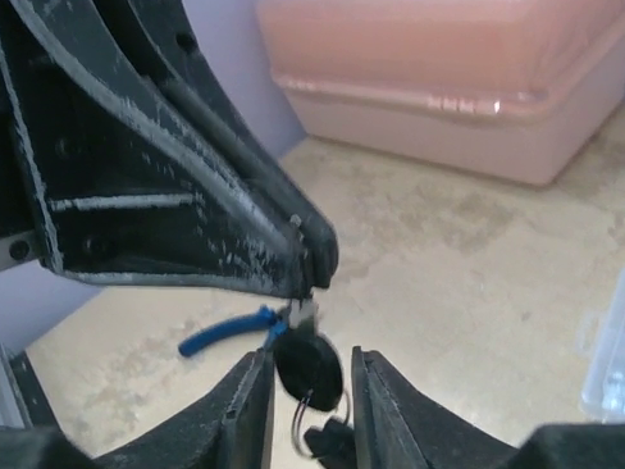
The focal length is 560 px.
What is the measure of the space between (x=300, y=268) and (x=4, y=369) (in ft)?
2.227

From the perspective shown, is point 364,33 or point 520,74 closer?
point 520,74

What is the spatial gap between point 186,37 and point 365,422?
122 mm

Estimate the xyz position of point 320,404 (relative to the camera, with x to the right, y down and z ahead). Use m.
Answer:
(0.002, 0.045, 0.147)

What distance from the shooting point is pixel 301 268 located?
13.2cm

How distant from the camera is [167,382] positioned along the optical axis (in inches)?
22.34

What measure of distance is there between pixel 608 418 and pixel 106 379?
48.9 centimetres

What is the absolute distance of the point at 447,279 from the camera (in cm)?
53.7

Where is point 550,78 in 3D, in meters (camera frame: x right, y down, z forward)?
(0.217, -0.142, 0.504)

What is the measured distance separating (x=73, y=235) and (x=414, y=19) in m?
0.470

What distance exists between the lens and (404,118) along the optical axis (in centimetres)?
64.3

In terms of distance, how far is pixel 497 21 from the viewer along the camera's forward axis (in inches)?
18.90

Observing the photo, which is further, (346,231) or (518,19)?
(346,231)

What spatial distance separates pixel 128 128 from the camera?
0.491ft

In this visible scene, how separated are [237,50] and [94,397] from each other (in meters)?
0.486

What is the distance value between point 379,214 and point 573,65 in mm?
252

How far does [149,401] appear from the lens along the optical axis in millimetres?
557

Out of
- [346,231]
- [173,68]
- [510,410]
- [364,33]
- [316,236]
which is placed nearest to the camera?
[316,236]

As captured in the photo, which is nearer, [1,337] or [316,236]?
[316,236]

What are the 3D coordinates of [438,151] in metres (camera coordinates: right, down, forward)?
(0.148, -0.096, 0.650)

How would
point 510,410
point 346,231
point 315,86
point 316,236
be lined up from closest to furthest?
point 316,236, point 510,410, point 346,231, point 315,86

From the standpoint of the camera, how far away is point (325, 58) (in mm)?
682

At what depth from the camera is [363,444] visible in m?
0.113
